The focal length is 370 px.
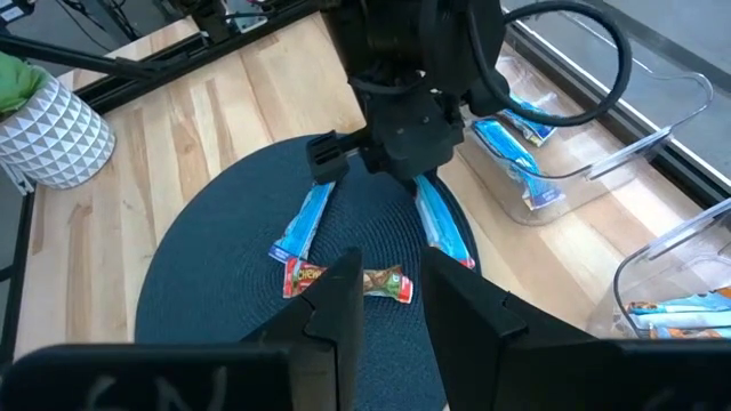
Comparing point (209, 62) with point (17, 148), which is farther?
point (209, 62)

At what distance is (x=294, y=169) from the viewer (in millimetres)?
473

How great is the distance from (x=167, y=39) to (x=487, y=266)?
2.323 feet

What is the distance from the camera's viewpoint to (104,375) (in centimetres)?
3.3

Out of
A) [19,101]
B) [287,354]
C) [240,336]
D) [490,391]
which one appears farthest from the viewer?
[19,101]

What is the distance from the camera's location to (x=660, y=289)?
317 mm

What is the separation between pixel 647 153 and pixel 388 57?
1.009 feet

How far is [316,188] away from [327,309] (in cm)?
36.7

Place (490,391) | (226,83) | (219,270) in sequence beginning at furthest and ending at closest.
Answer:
1. (226,83)
2. (219,270)
3. (490,391)

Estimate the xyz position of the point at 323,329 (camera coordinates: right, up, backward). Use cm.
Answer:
(-0.7, -2.1, -6.1)

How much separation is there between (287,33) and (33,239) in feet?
1.616

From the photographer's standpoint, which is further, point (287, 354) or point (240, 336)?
point (240, 336)

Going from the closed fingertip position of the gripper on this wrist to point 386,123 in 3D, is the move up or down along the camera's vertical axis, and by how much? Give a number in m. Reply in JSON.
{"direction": "up", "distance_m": 0.078}

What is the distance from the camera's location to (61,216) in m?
0.531

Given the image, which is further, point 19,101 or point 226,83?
point 226,83

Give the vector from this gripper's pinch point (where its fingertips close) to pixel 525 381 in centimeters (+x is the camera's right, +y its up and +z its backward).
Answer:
(1.3, -0.8, 5.6)

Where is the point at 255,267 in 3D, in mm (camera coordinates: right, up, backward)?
(-121, -73, -414)

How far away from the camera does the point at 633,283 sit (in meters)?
0.324

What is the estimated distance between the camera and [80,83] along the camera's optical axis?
68.2cm

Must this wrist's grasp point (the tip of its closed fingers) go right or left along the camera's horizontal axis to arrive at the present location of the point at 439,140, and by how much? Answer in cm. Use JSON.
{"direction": "right", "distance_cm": 4.4}

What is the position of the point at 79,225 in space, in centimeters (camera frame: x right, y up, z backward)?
(-39.7, -3.2, -51.3)

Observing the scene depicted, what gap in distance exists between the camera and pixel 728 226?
329mm

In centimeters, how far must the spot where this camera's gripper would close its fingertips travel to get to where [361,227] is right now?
30.1

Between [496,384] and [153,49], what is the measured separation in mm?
824

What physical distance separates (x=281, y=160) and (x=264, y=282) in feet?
0.539

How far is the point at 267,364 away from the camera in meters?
0.033

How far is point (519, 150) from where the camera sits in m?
0.392
